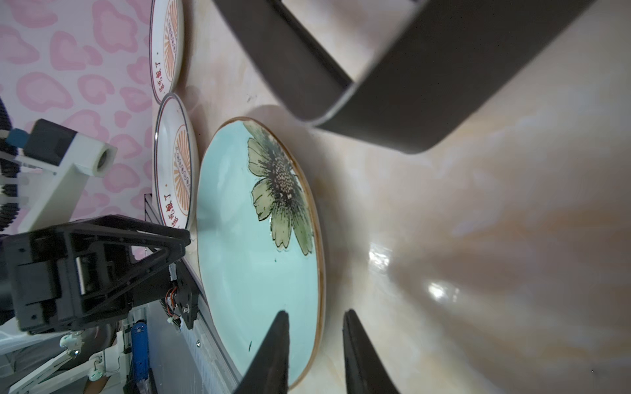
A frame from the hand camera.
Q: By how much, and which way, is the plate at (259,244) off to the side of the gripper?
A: 1.8 inches left.
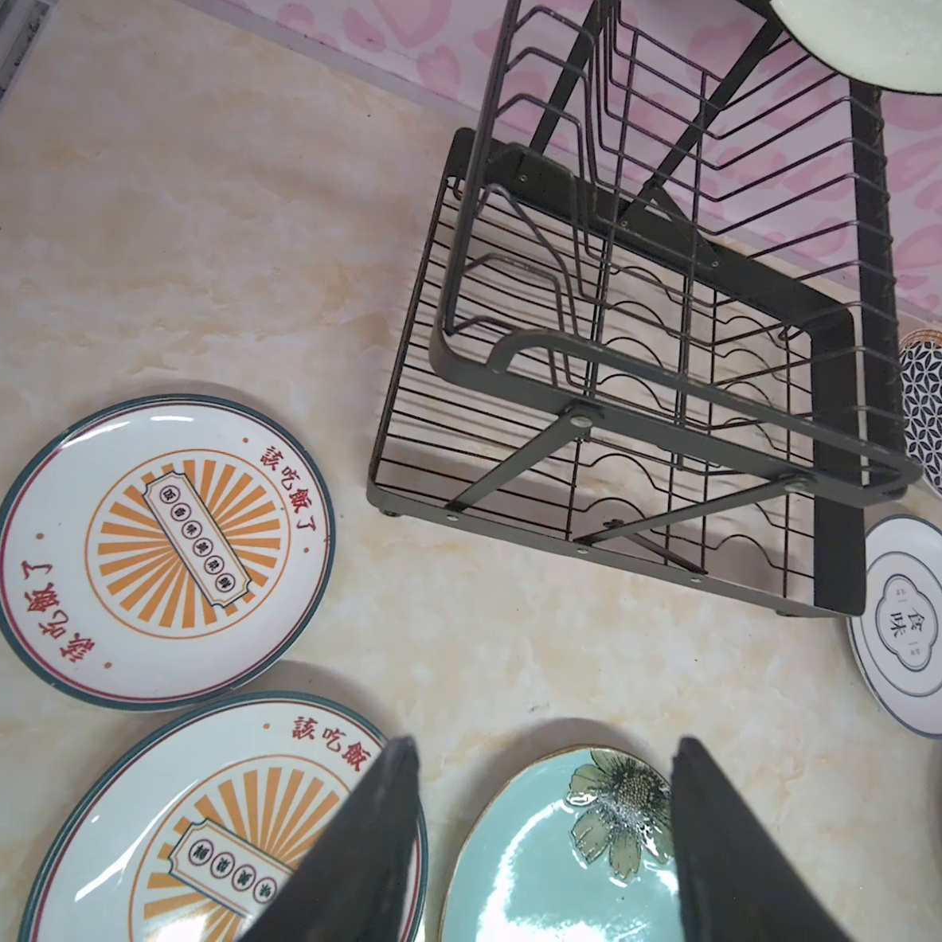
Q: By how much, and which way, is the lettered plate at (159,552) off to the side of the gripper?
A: 9.4 inches left.
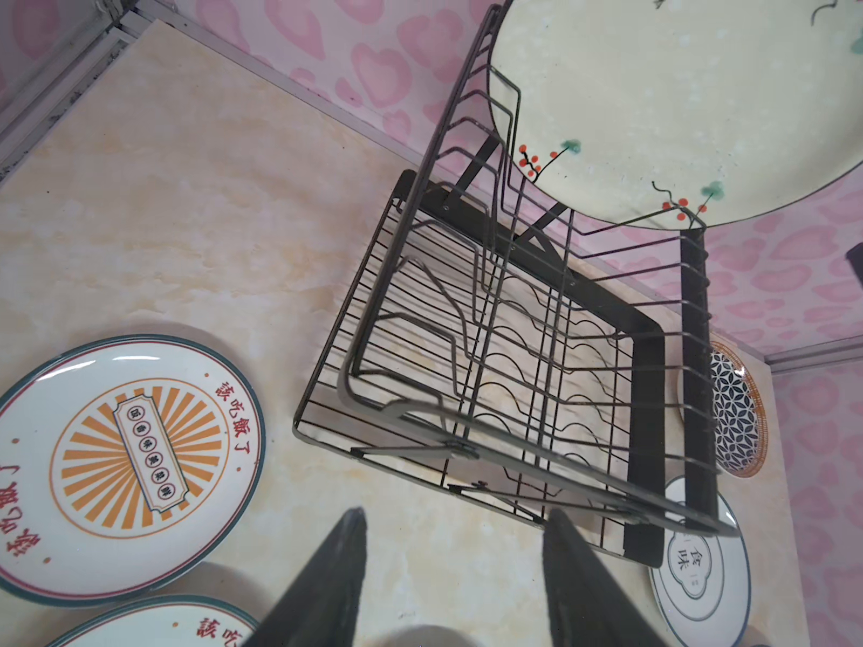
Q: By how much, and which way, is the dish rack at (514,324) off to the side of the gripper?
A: 3.2 inches right.
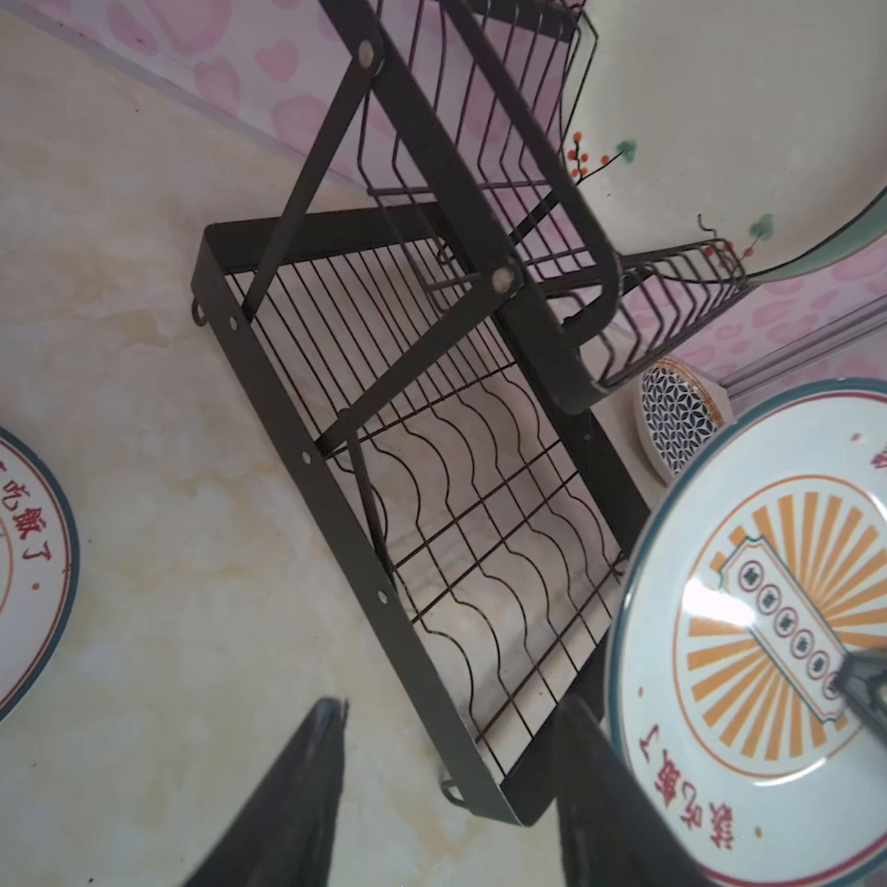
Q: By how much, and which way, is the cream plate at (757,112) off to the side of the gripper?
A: 6.7 inches right.
